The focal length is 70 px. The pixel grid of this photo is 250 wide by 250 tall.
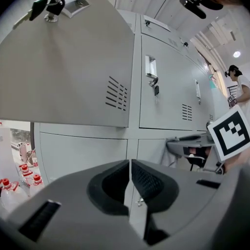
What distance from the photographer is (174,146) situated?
0.163 metres

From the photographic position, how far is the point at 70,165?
0.524 ft

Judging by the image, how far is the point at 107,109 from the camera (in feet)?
0.430

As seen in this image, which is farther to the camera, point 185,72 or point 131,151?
point 185,72

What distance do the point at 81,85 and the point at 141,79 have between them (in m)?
0.177

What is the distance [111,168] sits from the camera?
78 millimetres

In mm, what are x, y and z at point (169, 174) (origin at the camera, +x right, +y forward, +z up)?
(45, 60, -51)

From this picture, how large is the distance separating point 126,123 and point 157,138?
10.7 cm

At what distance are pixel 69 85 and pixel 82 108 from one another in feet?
0.110

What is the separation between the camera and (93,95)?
4.14 inches

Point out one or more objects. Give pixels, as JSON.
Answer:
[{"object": "red-capped bottles", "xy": [24, 175]}]

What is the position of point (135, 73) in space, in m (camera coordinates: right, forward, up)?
(0.030, 0.196, 0.156)

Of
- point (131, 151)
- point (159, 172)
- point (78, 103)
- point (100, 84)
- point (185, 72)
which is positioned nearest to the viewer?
point (159, 172)

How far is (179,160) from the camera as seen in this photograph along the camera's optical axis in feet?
0.735

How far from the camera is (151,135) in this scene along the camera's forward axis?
0.664ft

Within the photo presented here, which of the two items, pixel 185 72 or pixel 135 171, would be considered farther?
pixel 185 72

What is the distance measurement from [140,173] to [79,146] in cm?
15.8

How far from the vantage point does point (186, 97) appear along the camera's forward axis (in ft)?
0.778
